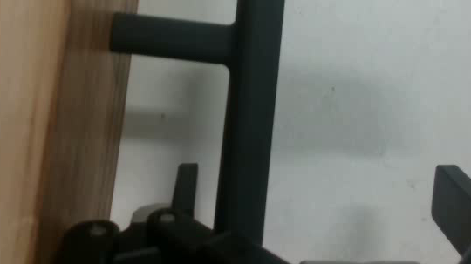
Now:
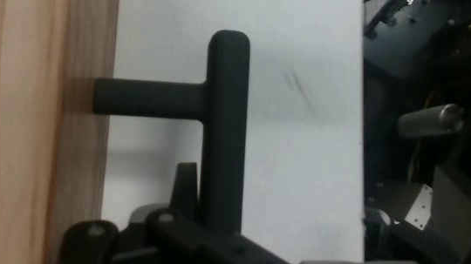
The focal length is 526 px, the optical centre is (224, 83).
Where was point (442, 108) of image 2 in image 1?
out of view
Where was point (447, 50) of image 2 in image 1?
out of view
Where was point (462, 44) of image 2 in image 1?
out of view
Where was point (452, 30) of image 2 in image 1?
out of view
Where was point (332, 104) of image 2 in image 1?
out of view
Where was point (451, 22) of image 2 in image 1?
out of view
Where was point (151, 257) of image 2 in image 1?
on the gripper
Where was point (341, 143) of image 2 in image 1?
out of view
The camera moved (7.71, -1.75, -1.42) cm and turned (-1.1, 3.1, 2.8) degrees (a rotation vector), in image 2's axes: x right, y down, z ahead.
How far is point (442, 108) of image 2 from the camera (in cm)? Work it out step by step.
In image 1: out of view, so can't triangulate
Depth ≈ 59.7 cm
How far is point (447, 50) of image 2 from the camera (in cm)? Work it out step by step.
In image 1: out of view, so can't triangulate
Depth ≈ 70.2 cm
